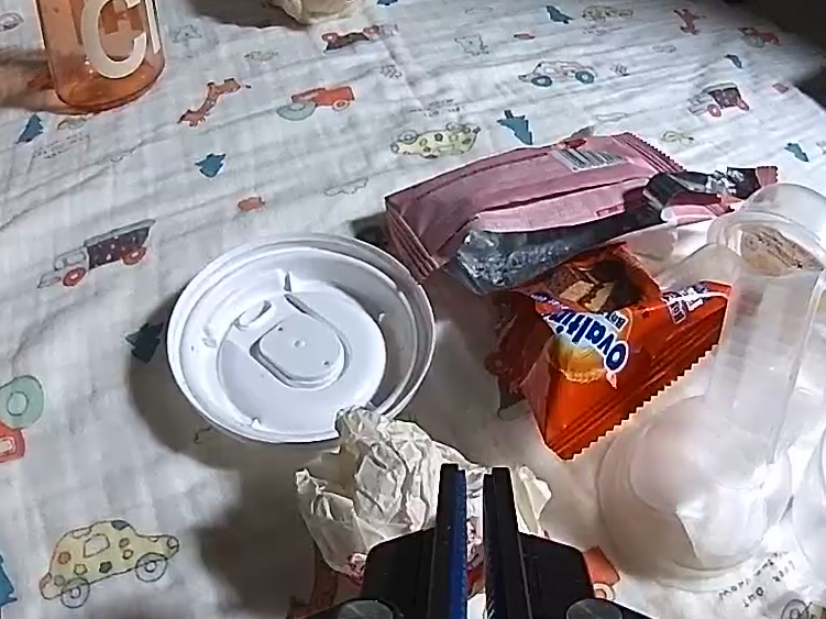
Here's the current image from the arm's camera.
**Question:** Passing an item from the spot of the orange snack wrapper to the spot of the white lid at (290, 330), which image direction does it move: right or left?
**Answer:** Left.

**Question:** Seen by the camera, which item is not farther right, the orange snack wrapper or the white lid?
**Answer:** The white lid.

